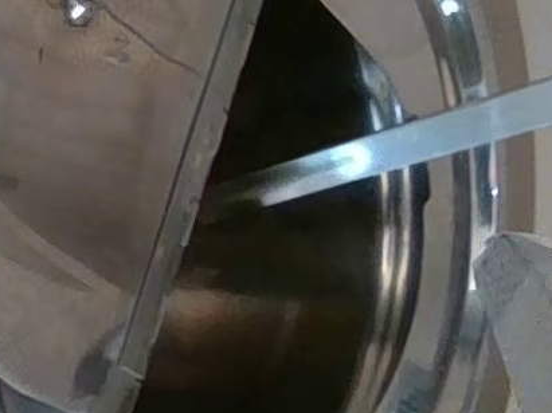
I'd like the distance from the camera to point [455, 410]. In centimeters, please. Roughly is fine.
It's roughly 34 centimeters from the lens.
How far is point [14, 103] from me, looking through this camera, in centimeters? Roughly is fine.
Around 18 centimeters.
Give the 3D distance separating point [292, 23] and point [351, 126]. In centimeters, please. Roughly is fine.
Roughly 4 centimeters in a straight line.
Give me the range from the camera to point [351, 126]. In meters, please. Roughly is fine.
Close to 0.29 meters.
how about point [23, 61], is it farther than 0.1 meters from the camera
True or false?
True
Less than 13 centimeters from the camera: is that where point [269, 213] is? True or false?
False
